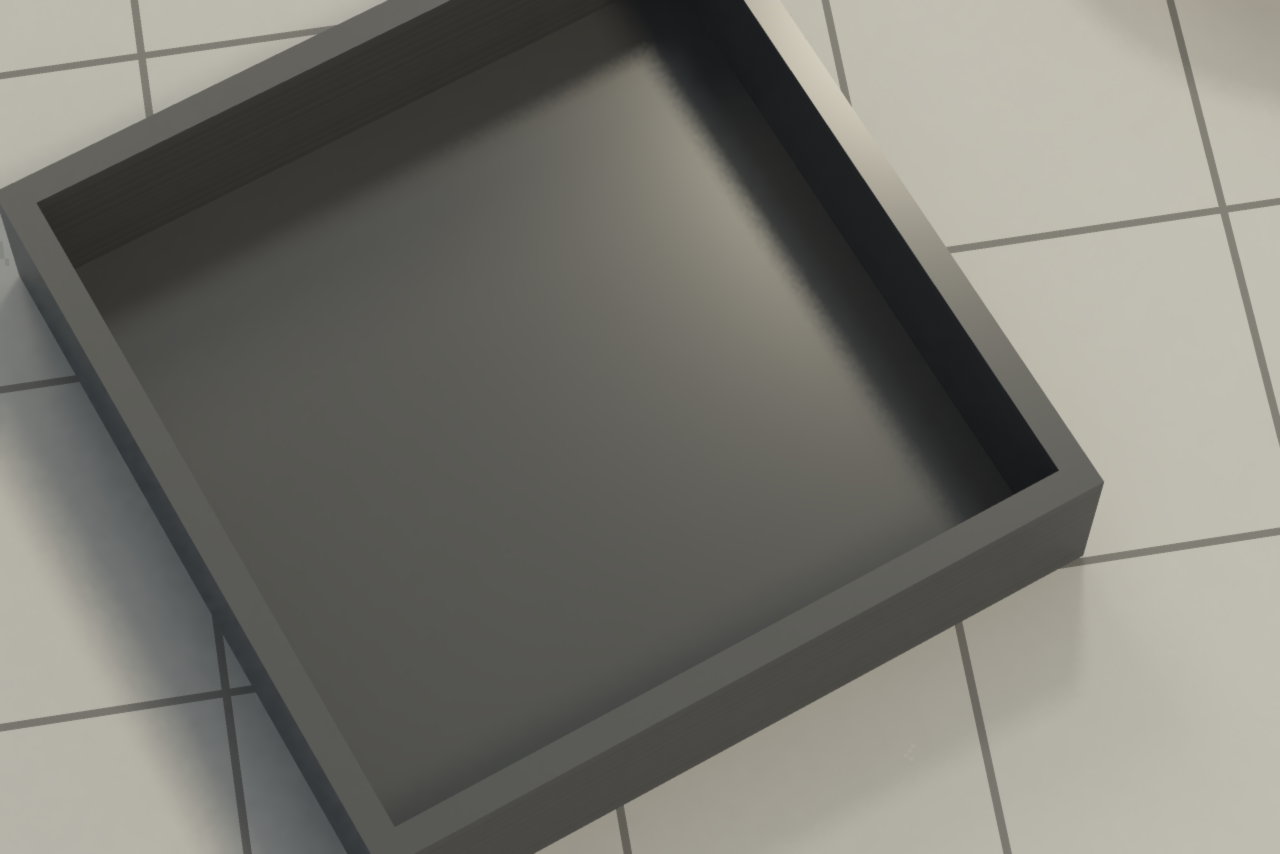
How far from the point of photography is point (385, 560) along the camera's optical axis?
1.996 ft

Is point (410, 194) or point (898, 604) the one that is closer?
point (898, 604)

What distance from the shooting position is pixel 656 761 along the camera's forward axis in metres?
0.586

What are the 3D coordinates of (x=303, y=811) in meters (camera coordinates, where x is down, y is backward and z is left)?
(0.057, -0.595, 0.050)

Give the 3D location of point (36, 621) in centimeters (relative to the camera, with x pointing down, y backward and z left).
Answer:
(3.0, -60.7, 9.2)

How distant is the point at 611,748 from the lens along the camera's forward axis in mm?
570

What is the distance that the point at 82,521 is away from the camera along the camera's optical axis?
2.015 feet

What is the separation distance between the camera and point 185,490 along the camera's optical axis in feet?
1.920

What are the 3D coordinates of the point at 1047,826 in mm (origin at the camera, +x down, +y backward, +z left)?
(59, -595, -61)

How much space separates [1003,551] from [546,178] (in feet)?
0.330

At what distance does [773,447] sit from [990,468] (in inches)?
1.32

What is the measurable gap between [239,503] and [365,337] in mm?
34

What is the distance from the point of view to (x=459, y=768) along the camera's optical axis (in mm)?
595

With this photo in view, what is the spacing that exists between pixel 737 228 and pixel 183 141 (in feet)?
0.290

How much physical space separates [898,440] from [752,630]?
0.128 feet

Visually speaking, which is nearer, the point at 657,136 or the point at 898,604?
the point at 898,604

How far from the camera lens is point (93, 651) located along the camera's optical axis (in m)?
0.605

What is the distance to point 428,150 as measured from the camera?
2.091 feet

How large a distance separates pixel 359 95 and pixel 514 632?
0.298ft

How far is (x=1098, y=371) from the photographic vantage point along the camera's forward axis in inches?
24.63
